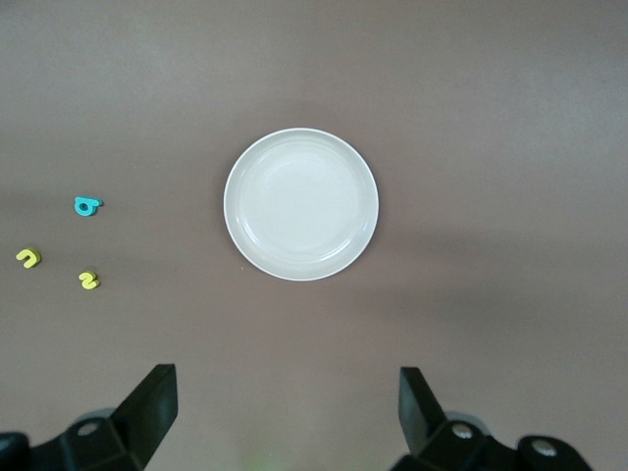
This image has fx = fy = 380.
Q: gap between jaw tips and the beige plate located at x=301, y=205, in m?
A: 0.360
